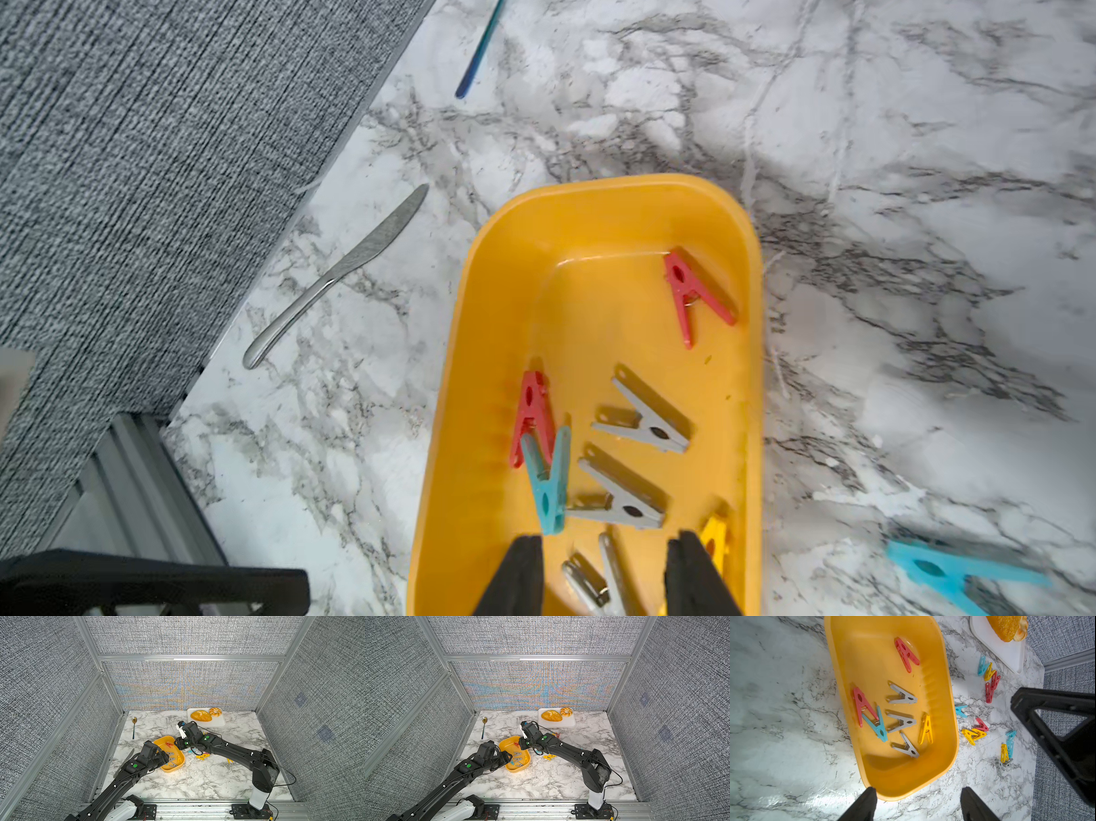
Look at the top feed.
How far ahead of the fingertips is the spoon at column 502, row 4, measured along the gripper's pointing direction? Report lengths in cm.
The spoon at column 502, row 4 is 41.9 centimeters ahead.
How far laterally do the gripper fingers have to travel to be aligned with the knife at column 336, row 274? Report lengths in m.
0.235 meters to the left, more or less.
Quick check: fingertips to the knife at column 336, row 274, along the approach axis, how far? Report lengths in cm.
Around 30.2 centimeters forward.
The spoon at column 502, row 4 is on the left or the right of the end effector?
Left, judging by the image.
